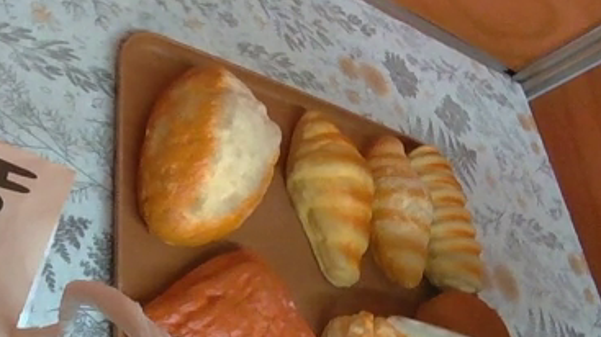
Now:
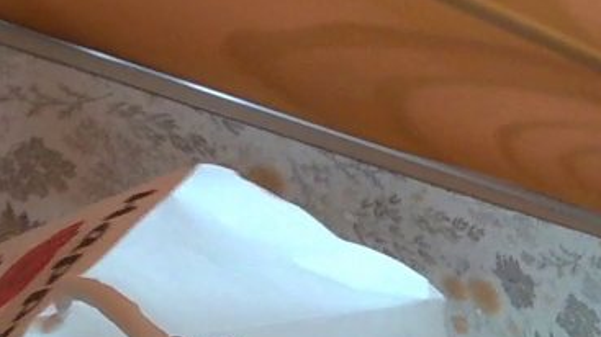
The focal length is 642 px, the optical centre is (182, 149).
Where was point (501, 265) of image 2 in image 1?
[390, 60]
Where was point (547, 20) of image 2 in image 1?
out of view
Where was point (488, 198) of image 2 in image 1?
[380, 7]
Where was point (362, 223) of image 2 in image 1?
out of view
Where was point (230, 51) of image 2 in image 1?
out of view
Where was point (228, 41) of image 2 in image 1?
out of view
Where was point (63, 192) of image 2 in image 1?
out of view
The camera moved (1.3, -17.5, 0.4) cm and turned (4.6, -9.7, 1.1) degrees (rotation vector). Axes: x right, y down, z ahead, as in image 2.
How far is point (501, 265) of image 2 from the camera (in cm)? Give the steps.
In image 1: (390, 60)
Lens distortion: small
Corrected for the turn = (390, 60) rotated by (-4.6, 9.7, -1.1) degrees = (515, 102)
Parallax in y = 102 - 265 = -163 px
Pixels from centre = 102 - 149 = -47 px
Depth = (focal length * move down - pixels from centre * move ahead) / parallax = (642 * (-17.5) - (-47) * 0.4) / (-163) = (-11235 - (-18.8)) / (-163) = -11216.2 / (-163) = 68.8 cm
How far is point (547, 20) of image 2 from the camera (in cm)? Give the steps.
In image 1: out of view, so can't triangulate
Estimated depth: about 57.1 cm
